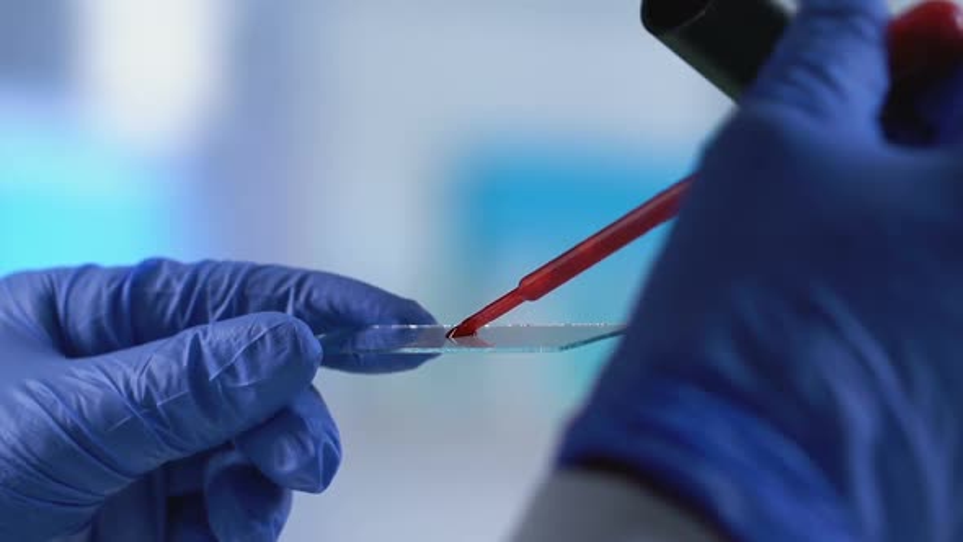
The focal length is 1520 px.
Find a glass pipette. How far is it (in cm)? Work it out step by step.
Location: (581, 258)
Endpoints: (451, 337), (689, 183)
Apparent span = √((689 − 451)² + (337 − 183)²) = 283 px
True span ≈ 5.6 cm
Distance = focal length × true span ÷ apparent span = 1520 × 5.6 ÷ 283 = 30.1 cm
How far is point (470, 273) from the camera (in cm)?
45.3
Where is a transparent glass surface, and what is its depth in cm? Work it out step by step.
Location: (465, 343)
Endpoints: (322, 343), (622, 330)
Apparent span = √((622 − 322)² + (343 − 330)²) = 300 px
True span ≈ 6.4 cm
Distance = focal length × true span ÷ apparent span = 1520 × 6.4 ÷ 300 = 32.4 cm
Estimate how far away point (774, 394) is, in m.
0.216
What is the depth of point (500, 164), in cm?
45.8
